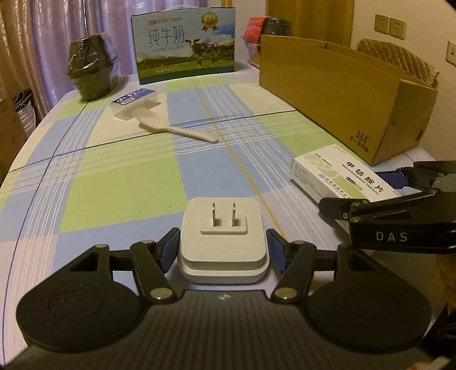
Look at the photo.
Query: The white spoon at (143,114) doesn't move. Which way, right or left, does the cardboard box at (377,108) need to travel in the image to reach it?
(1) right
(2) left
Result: (2) left
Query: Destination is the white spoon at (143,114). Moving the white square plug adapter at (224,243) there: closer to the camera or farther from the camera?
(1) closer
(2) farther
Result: (2) farther
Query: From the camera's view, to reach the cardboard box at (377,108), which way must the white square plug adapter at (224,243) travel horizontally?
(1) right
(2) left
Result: (1) right
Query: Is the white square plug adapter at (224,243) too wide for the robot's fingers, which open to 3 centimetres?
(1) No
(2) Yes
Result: (2) Yes
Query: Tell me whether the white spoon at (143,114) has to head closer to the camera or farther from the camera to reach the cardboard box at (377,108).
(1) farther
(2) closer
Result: (2) closer
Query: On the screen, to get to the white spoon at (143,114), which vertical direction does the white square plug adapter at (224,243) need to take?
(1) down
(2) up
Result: (2) up
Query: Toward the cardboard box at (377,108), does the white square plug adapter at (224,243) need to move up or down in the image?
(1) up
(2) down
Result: (1) up
